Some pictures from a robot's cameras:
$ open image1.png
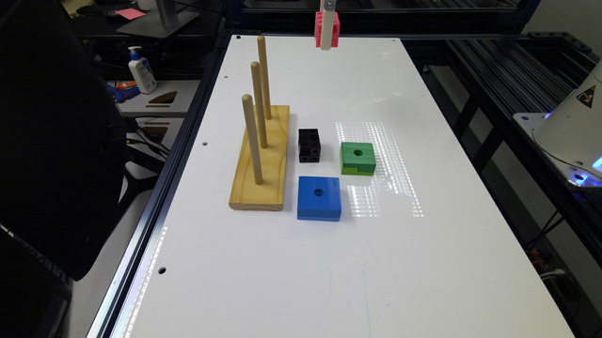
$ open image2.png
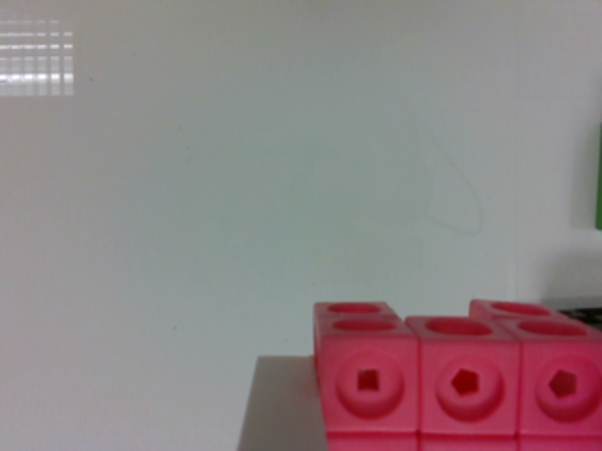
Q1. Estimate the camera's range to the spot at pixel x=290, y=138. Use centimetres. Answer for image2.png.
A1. 32 centimetres

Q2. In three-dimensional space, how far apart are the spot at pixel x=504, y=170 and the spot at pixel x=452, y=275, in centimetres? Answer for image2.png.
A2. 6 centimetres

